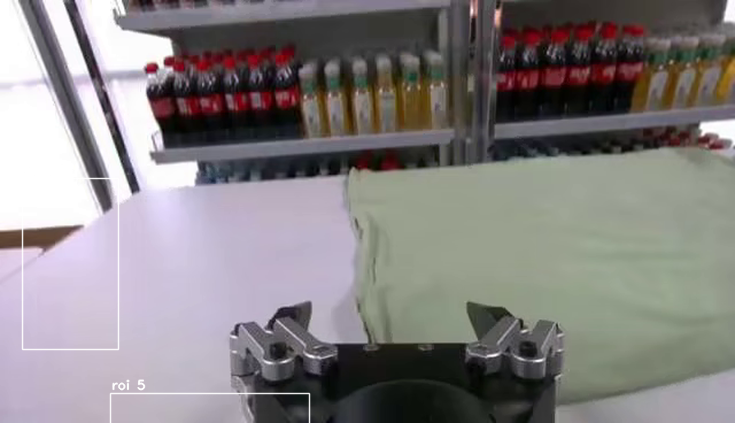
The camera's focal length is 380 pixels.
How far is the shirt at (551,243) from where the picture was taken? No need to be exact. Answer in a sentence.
The photo places the shirt at (551,243) at a depth of 39 cm.

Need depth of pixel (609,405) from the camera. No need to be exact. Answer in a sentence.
Pixel (609,405) has a depth from the camera of 23 cm.

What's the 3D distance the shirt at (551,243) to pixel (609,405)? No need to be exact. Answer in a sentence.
Between the shirt at (551,243) and pixel (609,405), the distance is 19 cm.

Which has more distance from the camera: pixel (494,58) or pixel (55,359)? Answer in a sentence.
Given pixel (55,359) and pixel (494,58), the farther one from the lens is pixel (494,58).

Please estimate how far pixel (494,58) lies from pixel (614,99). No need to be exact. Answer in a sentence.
Going straight from pixel (494,58) to pixel (614,99) covers 44 cm.

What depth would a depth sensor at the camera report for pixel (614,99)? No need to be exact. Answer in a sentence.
The distance between the camera and pixel (614,99) comes out to 108 cm.

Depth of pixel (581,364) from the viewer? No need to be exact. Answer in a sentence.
Pixel (581,364) sits 25 cm from the camera.

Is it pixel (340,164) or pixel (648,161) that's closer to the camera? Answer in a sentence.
Between pixel (340,164) and pixel (648,161), the lens is nearest to pixel (648,161).

